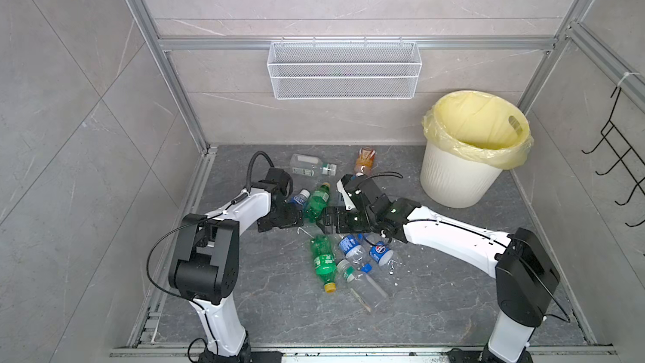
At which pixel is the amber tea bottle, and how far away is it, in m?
(365, 156), 1.122 m
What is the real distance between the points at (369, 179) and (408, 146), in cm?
61.5
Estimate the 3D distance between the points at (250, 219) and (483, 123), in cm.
79.2
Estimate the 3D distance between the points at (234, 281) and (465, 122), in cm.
86.2
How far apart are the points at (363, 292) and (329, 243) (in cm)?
16.7
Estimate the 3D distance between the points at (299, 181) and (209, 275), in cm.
64.0
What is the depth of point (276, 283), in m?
0.888
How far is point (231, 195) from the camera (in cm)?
108.1
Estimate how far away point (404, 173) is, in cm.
114.4
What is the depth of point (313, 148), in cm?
122.7
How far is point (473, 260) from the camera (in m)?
0.519
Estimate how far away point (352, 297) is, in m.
0.855
